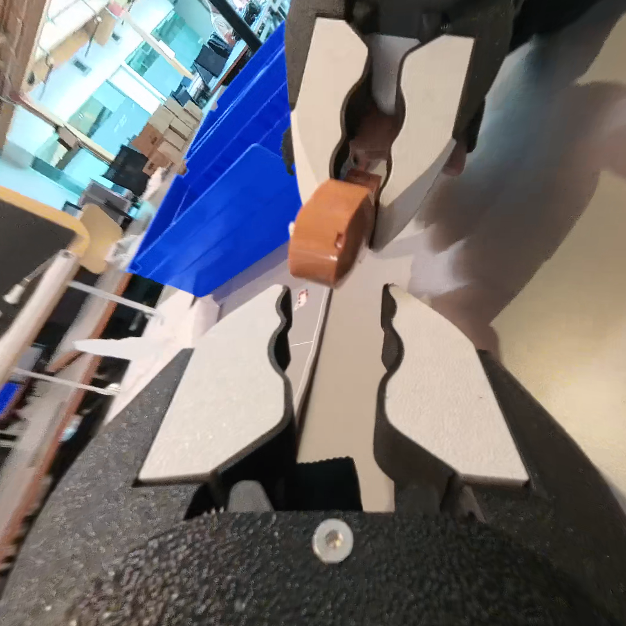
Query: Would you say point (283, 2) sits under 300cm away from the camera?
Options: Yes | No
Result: No
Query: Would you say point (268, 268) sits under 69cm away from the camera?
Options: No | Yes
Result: Yes
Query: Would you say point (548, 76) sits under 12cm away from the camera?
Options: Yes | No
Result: No
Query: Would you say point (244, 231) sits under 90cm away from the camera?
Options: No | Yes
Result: Yes
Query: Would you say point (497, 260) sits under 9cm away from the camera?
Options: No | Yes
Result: No
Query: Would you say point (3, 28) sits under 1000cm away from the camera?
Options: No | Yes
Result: Yes
